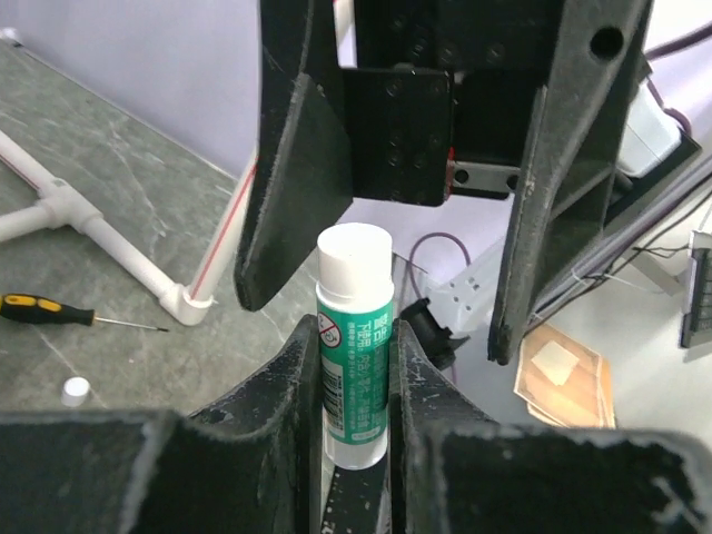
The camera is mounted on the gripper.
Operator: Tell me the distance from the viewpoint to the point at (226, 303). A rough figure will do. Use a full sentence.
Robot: Seen from the camera, the point at (226, 303) lies at a depth of 63 cm.
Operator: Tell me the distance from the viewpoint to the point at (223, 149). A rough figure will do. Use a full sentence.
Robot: Seen from the camera, the point at (223, 149) lies at a depth of 86 cm.
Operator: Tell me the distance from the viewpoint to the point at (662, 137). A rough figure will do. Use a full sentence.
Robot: Seen from the camera, the point at (662, 137) lies at a depth of 40 cm.
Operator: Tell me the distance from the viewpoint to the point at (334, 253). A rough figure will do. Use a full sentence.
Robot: Seen from the camera, the point at (334, 253) lies at a depth of 11 cm.
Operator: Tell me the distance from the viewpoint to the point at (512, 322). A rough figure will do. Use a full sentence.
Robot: Seen from the camera, the point at (512, 322) lies at a depth of 11 cm.
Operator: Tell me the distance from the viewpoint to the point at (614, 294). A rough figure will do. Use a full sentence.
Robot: Seen from the camera, the point at (614, 294) lies at a depth of 105 cm.
